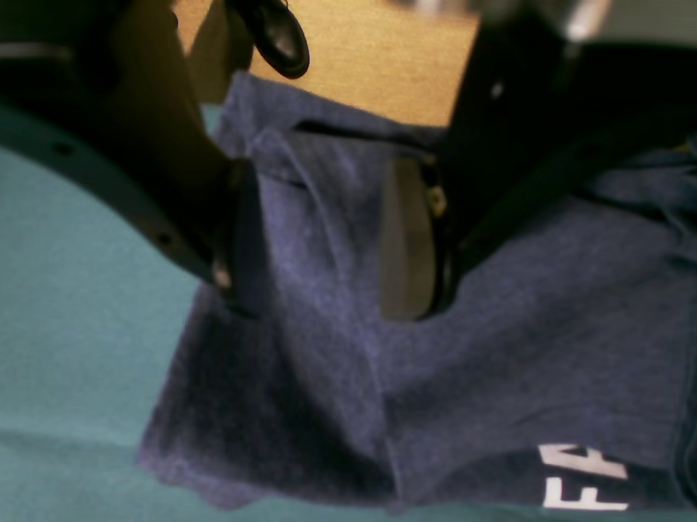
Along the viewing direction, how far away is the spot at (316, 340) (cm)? 16.5
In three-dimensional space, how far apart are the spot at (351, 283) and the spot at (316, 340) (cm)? 3.0
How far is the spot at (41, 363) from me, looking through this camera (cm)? 19.2
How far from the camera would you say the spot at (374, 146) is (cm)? 15.4
